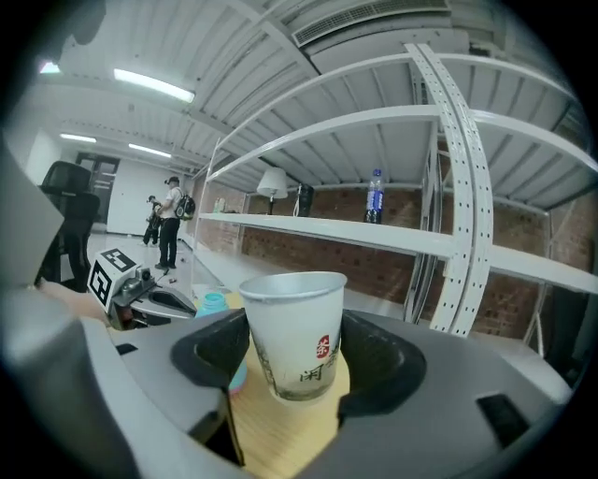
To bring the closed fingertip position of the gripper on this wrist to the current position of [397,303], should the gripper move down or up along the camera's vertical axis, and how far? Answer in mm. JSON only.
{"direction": "down", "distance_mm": 341}

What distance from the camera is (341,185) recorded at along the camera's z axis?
1026mm

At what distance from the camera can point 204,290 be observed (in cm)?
138.6

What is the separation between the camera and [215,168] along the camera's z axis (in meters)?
3.256

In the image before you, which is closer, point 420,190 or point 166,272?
point 420,190

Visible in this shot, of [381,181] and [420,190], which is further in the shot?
[420,190]

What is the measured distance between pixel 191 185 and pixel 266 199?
5043mm

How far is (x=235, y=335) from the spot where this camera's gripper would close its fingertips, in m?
0.045

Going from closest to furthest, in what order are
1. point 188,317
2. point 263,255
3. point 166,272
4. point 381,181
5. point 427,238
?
point 188,317
point 427,238
point 381,181
point 263,255
point 166,272

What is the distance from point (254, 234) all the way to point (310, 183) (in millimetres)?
989

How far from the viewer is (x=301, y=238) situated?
1326mm

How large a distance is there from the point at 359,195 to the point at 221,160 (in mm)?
3471

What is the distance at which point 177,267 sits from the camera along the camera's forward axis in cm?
221.2

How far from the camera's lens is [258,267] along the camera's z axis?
1280 mm

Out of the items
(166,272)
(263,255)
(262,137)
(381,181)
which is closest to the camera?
(381,181)

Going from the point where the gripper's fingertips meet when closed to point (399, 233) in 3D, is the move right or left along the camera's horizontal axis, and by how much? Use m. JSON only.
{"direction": "right", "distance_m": 0.268}

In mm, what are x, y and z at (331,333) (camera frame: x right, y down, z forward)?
(20, 54, 72)

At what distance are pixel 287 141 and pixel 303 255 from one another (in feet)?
3.063

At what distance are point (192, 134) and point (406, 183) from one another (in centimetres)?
408.3

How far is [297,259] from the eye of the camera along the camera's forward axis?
133.1cm

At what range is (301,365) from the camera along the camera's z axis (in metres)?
0.068

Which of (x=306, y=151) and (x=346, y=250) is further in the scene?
(x=346, y=250)

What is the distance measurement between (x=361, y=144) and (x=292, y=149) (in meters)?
0.372

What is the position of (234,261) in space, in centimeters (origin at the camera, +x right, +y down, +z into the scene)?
(-61.9, 20.3, 133.9)

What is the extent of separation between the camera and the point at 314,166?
0.878 metres

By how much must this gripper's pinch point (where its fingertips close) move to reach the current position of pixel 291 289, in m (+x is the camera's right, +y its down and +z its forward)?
(0.003, -0.015, 0.002)

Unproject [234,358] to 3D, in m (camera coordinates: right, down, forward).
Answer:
(-0.037, 0.071, 0.067)
